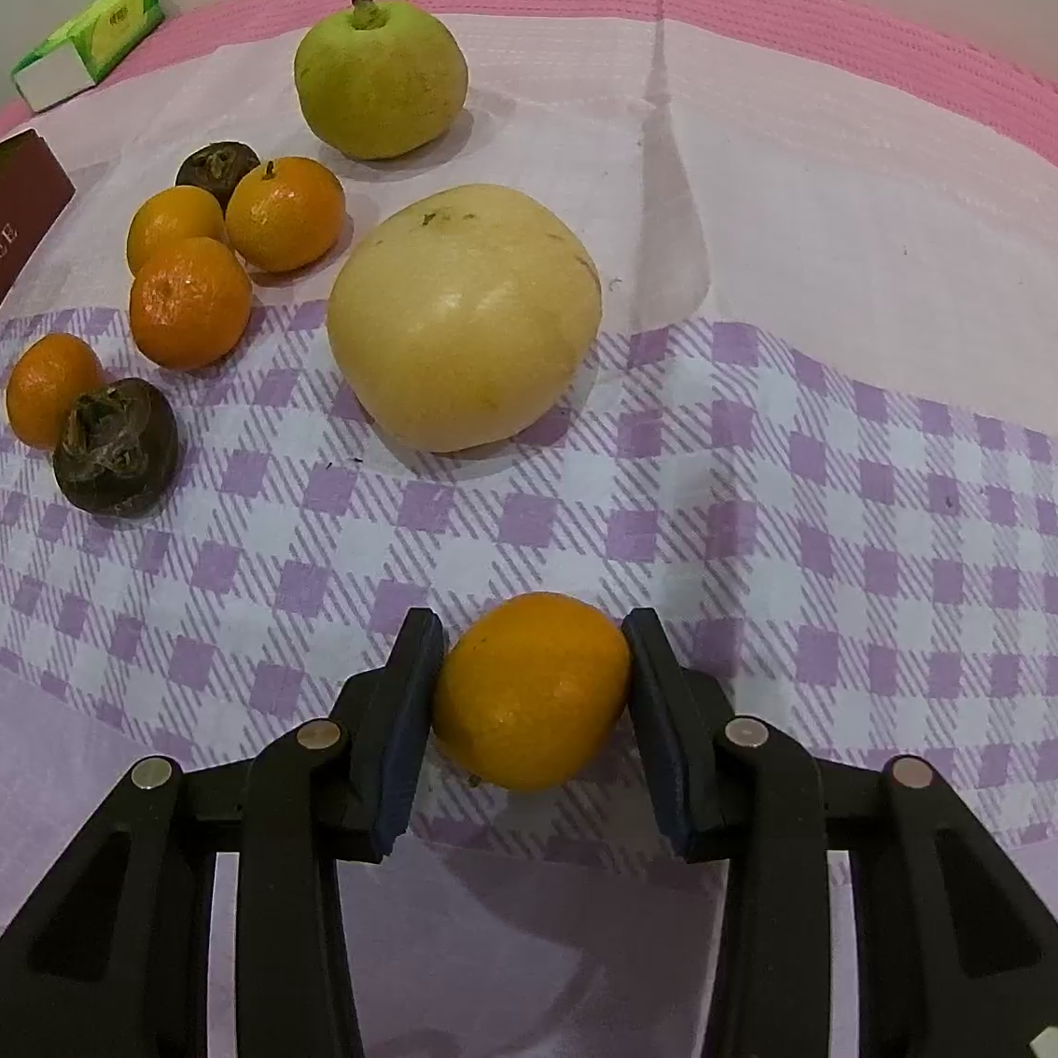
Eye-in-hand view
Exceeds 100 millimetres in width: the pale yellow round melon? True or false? False
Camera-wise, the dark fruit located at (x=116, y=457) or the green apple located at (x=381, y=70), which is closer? The dark fruit
